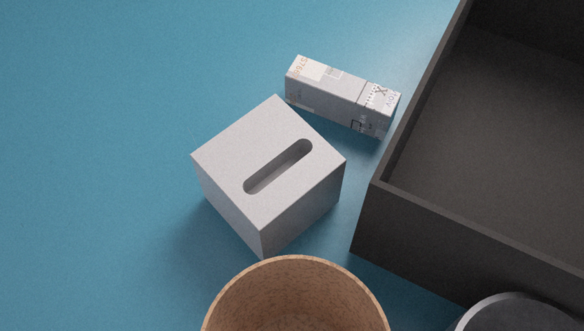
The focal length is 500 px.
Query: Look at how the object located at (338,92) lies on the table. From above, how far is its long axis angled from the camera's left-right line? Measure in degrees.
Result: 26
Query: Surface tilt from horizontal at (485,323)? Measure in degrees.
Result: 84
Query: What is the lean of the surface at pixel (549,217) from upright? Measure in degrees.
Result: 90
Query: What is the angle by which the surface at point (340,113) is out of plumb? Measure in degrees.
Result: 0
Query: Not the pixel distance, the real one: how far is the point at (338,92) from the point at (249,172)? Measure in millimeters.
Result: 125
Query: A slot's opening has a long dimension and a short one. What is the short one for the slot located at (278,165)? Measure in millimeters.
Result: 14
